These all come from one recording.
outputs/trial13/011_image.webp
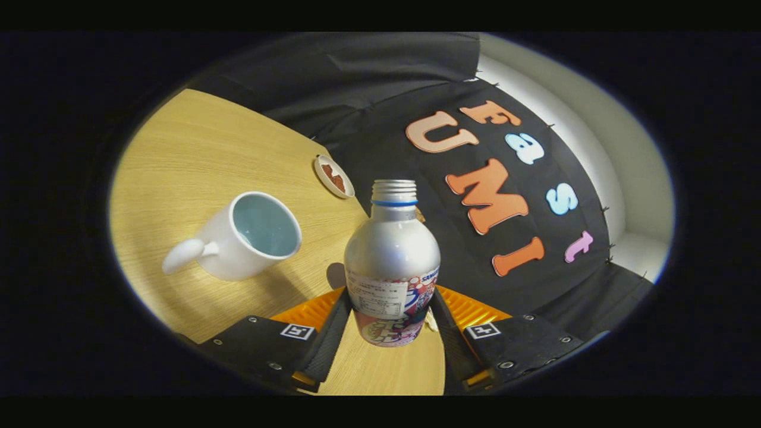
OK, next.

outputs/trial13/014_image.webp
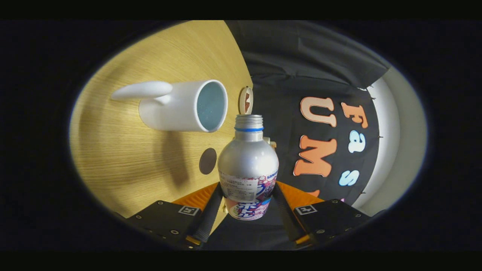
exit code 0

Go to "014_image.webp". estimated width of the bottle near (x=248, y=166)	2.5 inches
